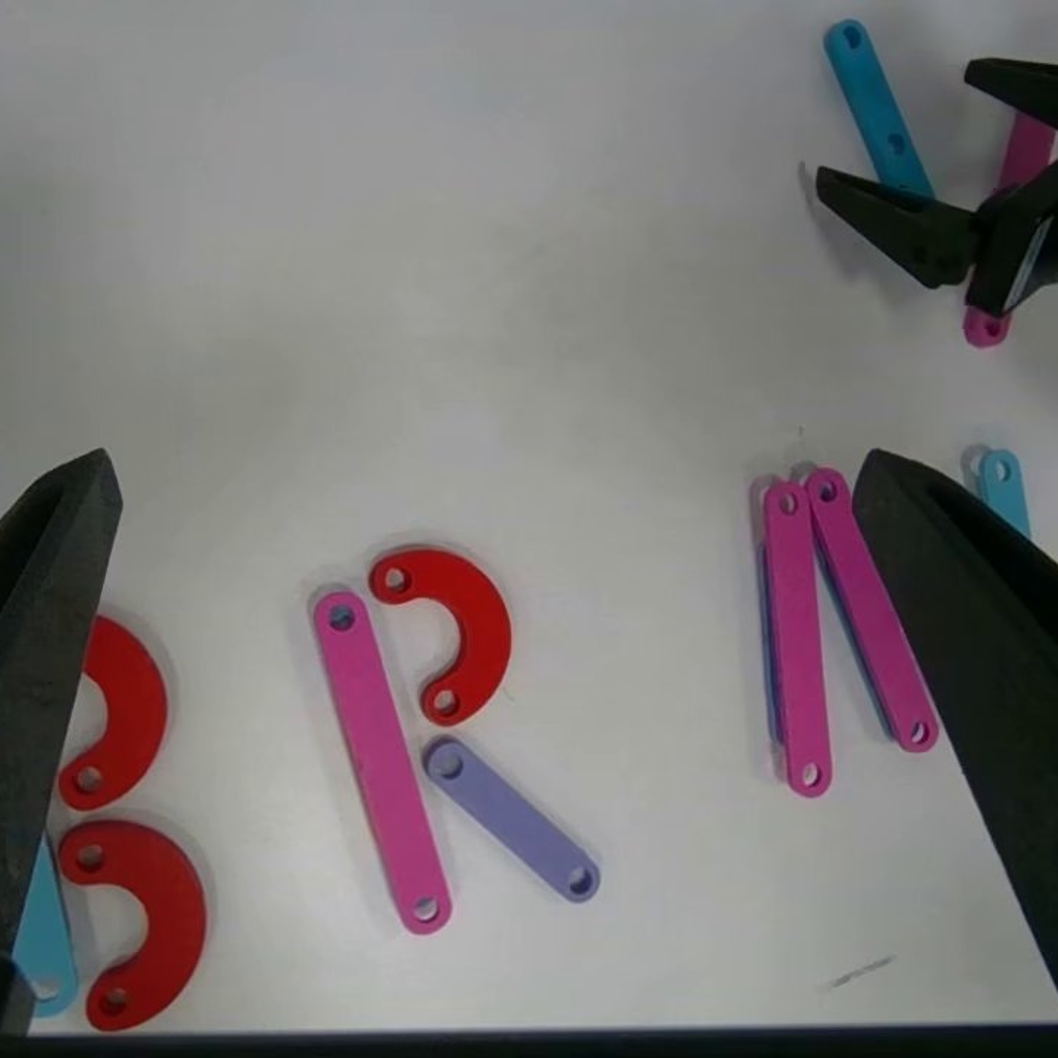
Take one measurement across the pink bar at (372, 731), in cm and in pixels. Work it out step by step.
Actual size ≈ 13.1 cm
Edges: (333, 594), (431, 931)
Apparent size = √((431 - 333)² + (931 - 594)²) = 351 px
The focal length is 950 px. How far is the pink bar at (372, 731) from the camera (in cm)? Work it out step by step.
Depth = focal length · actual size / apparent size = 950 · 13.1 / 351 = 35.5 cm
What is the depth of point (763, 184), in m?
0.41
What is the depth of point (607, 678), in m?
0.38
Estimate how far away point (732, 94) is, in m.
0.41
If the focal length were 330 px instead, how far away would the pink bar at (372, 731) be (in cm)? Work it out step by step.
Depth = focal length · actual size / apparent size = 330 · 13.1 / 351 = 12.3 cm
